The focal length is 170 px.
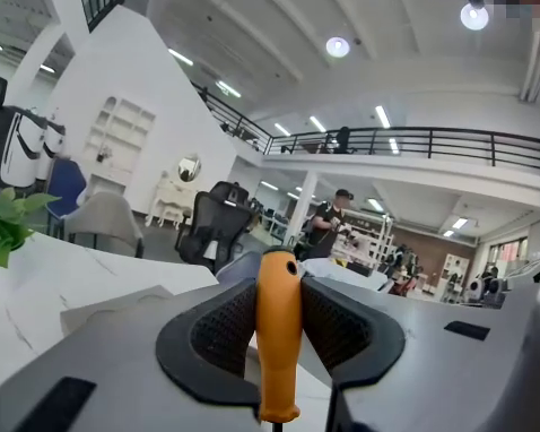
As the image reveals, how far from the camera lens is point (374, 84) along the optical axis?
3.489 m

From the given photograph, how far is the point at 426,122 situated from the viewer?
2708mm

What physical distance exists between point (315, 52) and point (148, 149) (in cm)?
535.7

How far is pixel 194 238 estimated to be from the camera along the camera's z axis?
4.567ft

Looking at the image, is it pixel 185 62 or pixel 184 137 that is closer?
pixel 184 137

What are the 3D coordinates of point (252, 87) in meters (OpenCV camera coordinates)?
(-0.752, -5.250, 5.870)

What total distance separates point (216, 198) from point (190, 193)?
220.1 cm

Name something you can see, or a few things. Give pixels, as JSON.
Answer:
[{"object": "orange handle", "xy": [278, 337]}]

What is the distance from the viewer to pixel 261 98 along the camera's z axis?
6.431 m

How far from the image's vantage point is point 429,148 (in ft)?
7.756

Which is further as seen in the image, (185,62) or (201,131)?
(185,62)

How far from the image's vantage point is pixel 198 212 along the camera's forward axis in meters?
1.302

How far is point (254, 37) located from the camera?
3472mm

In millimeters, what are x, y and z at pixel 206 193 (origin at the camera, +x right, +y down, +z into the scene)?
(-489, -163, 1257)

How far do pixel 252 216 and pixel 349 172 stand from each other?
9.400 ft

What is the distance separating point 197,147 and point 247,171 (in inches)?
125.69

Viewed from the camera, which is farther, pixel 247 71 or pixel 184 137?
pixel 247 71

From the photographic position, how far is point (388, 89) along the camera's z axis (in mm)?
3294
